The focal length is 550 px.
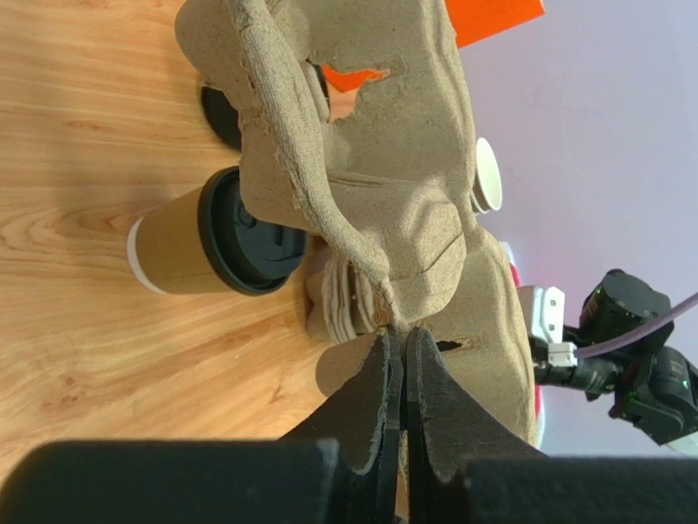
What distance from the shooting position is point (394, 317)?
14.3 cm

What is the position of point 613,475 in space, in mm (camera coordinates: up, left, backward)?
(-13, -16, -30)

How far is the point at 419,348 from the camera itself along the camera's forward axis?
12.2 cm

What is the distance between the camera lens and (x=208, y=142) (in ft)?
1.63

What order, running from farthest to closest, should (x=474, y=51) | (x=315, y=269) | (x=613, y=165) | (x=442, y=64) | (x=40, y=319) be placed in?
1. (x=474, y=51)
2. (x=613, y=165)
3. (x=315, y=269)
4. (x=40, y=319)
5. (x=442, y=64)

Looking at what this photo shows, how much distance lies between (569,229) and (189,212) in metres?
0.71

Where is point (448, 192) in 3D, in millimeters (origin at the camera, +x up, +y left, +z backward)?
(21, -31, -165)

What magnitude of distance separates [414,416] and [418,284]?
0.07 m

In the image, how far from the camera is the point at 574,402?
3.073 ft

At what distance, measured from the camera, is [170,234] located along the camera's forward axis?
371 millimetres

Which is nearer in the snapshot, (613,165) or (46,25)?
(46,25)

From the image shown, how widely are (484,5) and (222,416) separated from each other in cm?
48.6

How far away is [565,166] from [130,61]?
68.6 centimetres

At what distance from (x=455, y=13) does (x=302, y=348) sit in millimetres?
394

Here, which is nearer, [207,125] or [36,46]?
[36,46]

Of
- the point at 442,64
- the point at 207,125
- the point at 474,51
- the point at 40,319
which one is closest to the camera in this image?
the point at 442,64

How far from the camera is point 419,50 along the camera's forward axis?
15.9cm

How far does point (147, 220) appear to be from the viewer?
0.40 metres

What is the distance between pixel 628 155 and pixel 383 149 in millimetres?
800

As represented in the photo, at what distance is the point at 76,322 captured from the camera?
0.36 metres

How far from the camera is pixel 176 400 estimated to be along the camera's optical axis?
1.364ft

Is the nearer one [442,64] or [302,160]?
[302,160]

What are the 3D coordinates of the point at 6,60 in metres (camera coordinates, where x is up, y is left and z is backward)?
(0.123, 0.208, -0.358)
